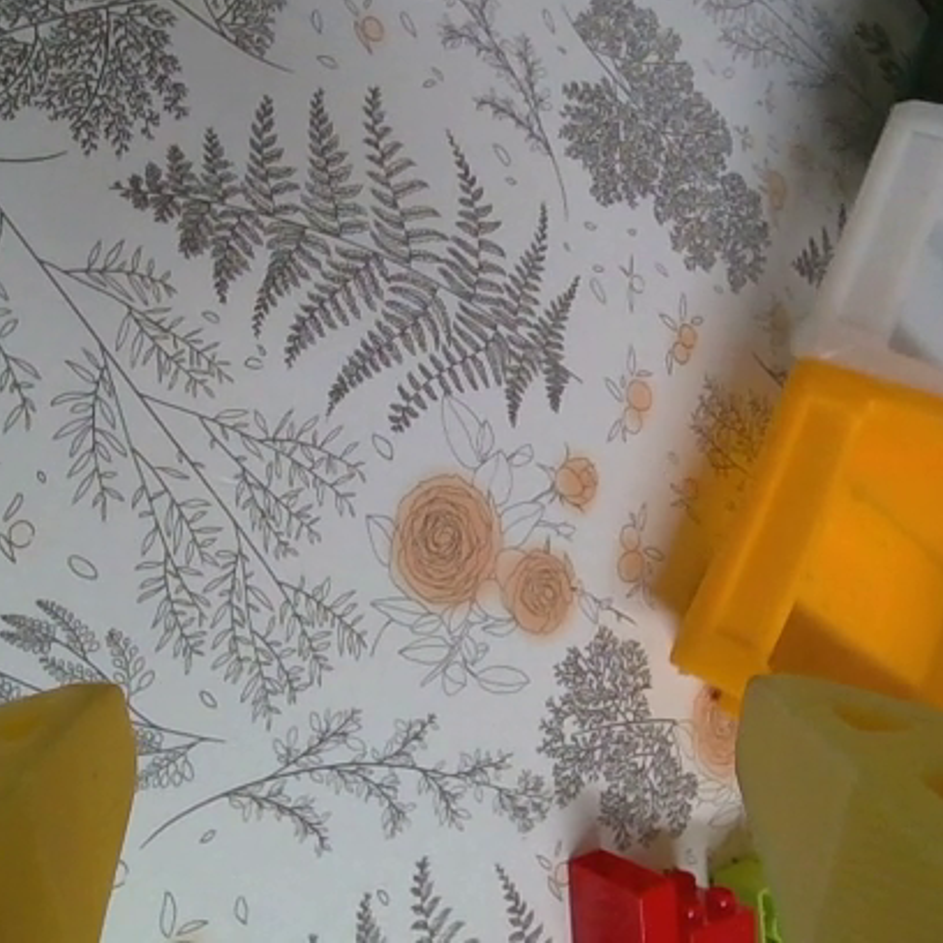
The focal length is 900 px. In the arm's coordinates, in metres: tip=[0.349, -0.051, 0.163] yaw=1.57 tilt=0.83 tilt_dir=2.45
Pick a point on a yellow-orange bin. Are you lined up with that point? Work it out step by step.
Yellow-orange bin: pixel (907, 555)
Spot straight below the gripper: (76, 617)
Offset right in the picture ≈ 0.310 m
Offset up in the picture ≈ 0.007 m
Picture right, in the arm's axes = (cos(yaw), sin(yaw)) = (cos(1.57), sin(1.57)) = (0.001, 1.000)
Picture up, in the arm's axes = (-sin(yaw), cos(yaw)) = (-1.000, 0.001)
Move = offset right × picture right + offset up × picture up = 0.310 × (0.001, 1.000) + 0.007 × (-1.000, 0.001) = (-0.007, 0.310) m
Target = tip + move = (0.349, -0.051) + (-0.007, 0.310) = (0.342, 0.259) m
Distance to move = √((-0.007)² + 0.310²) = 0.310 m
Lined up (within 0.02 m)? 0.310 ≥ 0.02, so no
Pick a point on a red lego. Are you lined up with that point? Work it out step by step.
Red lego: pixel (625, 902)
Spot straight below the gripper: (76, 617)
Offset right in the picture ≈ 0.157 m
Offset up in the picture ≈ -0.092 m
Picture right, in the arm's axes = (cos(yaw), sin(yaw)) = (cos(1.57), sin(1.57)) = (0.001, 1.000)
Picture up, in the arm's axes = (-sin(yaw), cos(yaw)) = (-1.000, 0.001)
Move = offset right × picture right + offset up × picture up = 0.157 × (0.001, 1.000) + (-0.092) × (-1.000, 0.001) = (0.092, 0.157) m
Target = tip + move = (0.349, -0.051) + (0.092, 0.157) = (0.441, 0.106) m
Distance to move = √(0.092² + 0.157²) = 0.182 m
Lined up (within 0.02 m)? 0.182 ≥ 0.02, so no
